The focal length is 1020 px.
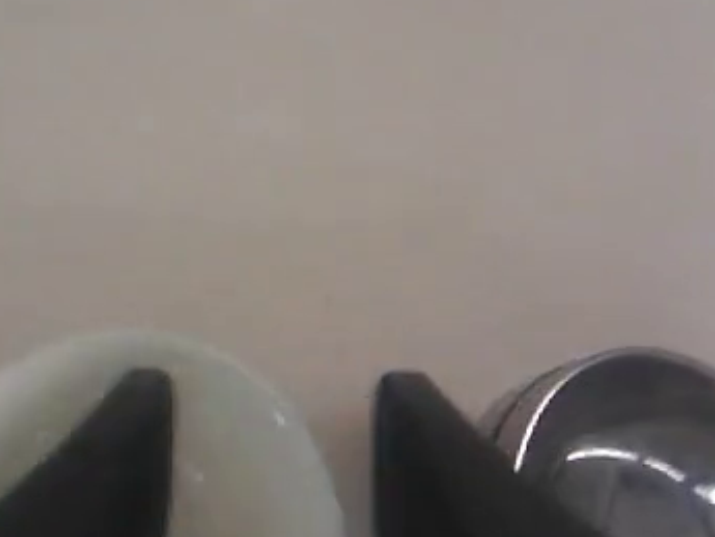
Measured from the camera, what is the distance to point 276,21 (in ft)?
1.52

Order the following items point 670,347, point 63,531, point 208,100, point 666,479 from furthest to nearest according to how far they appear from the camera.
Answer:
1. point 670,347
2. point 208,100
3. point 666,479
4. point 63,531

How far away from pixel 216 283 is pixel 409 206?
100 millimetres

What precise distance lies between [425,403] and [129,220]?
29.4cm

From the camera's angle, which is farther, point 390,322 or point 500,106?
point 500,106

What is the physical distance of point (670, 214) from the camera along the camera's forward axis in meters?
0.51

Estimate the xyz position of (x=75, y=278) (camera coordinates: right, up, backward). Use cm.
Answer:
(-10.4, -0.4, -37.0)

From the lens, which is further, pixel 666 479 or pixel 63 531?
pixel 666 479

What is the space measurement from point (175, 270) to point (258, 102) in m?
0.09

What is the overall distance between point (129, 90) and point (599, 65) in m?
0.26

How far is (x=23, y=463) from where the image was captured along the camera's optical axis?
0.32 metres

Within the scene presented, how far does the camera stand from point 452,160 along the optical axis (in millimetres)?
470

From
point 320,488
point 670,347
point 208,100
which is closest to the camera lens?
point 320,488

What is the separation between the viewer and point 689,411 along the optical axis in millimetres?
373

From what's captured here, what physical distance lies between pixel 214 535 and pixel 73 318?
9.2 cm

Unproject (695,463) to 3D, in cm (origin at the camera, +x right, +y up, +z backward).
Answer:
(12.1, -7.0, -38.2)

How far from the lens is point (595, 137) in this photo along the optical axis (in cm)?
51.4

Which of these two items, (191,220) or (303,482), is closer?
(303,482)

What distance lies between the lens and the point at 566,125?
1.669 feet

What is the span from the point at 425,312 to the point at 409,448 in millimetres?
324

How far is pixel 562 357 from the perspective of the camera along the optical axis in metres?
0.45

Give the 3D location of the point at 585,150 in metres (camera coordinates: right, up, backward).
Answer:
(0.112, 0.058, -0.507)

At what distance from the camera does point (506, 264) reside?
0.46 meters
